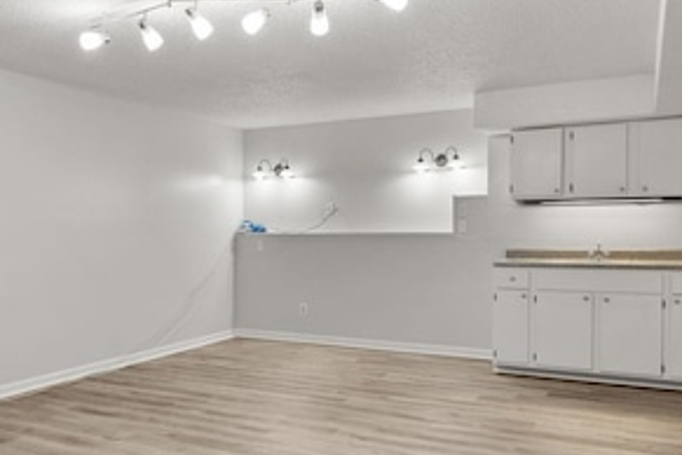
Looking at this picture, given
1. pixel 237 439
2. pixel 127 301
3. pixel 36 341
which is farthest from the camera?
pixel 127 301

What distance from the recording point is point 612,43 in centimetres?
458

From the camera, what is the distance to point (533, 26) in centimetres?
416

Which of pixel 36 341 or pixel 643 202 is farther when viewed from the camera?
pixel 643 202

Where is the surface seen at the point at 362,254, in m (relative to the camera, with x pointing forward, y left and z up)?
(7.16, -0.17, -0.28)

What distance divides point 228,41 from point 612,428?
3388mm

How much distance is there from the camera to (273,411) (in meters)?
4.57

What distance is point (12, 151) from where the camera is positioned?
4.74 m

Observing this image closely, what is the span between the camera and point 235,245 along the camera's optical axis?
7729mm

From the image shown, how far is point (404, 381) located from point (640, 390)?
5.80 feet

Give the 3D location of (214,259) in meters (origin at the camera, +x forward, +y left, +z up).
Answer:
(7.30, 1.44, -0.35)

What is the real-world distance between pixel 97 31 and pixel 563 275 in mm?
4085

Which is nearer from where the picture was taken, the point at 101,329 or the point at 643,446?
the point at 643,446

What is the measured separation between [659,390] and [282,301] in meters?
3.66

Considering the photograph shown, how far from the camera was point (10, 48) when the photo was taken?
4160 mm

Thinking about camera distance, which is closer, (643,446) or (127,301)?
(643,446)

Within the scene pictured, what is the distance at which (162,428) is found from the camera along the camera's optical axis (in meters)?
4.08

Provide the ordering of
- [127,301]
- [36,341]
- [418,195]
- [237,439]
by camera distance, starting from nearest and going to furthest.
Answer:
[237,439]
[36,341]
[127,301]
[418,195]

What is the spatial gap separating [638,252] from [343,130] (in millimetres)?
3056

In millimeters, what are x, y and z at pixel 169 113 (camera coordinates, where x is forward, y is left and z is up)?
(6521, 1748, 1148)

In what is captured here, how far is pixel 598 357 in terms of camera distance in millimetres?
5660

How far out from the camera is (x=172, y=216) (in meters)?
6.58

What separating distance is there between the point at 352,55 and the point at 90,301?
2.99 metres
